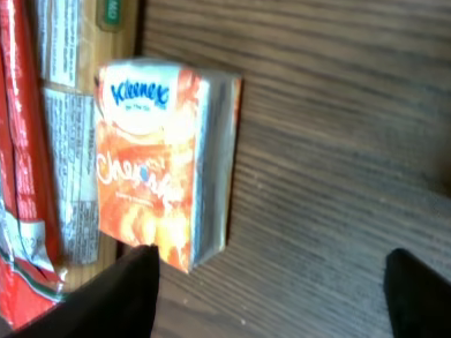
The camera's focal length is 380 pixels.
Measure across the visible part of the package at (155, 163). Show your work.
Real size ≈ 5.4 cm
Edges: (97, 158), (230, 171)
Size in pixels = √((230 - 97)² + (171 - 158)²) = 134 px
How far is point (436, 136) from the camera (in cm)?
11.4
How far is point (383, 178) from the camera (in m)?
0.124
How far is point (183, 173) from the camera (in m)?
0.132
